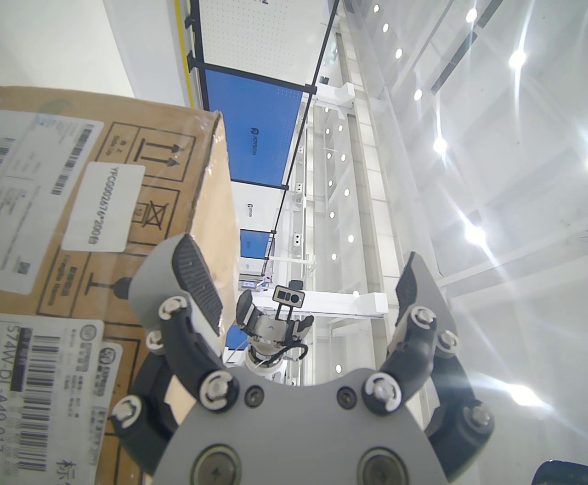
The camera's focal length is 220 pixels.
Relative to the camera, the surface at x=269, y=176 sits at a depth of 9.8 ft.
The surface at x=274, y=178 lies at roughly 9.9 ft from the camera.
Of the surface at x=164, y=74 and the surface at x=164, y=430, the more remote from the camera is the surface at x=164, y=74.
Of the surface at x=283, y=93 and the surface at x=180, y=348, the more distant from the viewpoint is the surface at x=283, y=93.
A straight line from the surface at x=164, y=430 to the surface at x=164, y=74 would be 7.1 ft long.
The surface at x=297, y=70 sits 6.1 ft from the camera.
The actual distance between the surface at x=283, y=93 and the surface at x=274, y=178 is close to 3.7 ft.
